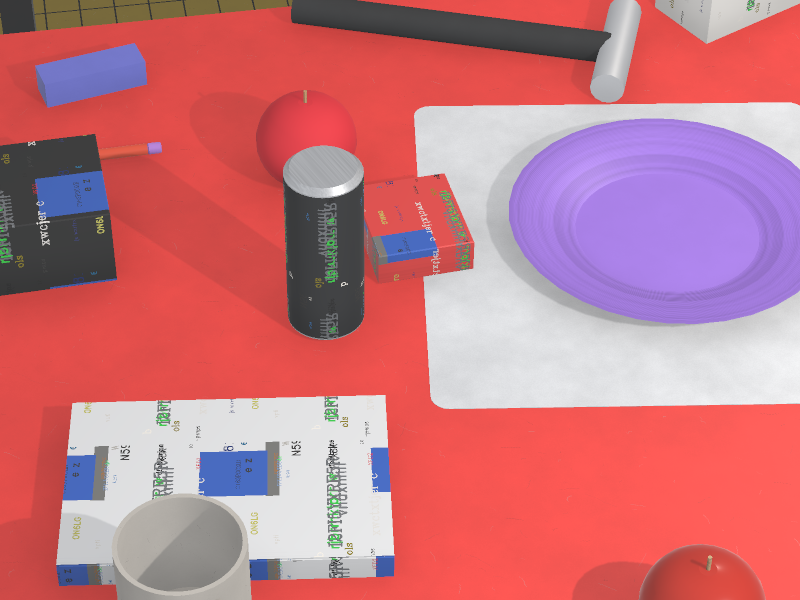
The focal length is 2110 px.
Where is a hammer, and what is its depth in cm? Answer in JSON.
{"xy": [493, 33], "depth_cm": 169.2}
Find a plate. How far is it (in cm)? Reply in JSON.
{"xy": [662, 220], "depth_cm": 154.4}
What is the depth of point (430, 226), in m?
1.503
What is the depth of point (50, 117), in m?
1.637
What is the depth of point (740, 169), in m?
1.578
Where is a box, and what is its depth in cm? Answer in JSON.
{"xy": [415, 229], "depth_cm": 150.0}
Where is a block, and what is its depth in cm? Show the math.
Location: (91, 75)
Edge pixels: (38, 87), (144, 62)
Span in pixels = √((144 - 38)² + (87 - 62)²) = 109 px
Actual span ≈ 8.5 cm
Distance from the camera = focal length · actual span / span in pixels = 2110 · 8.5 / 109 = 164.5 cm
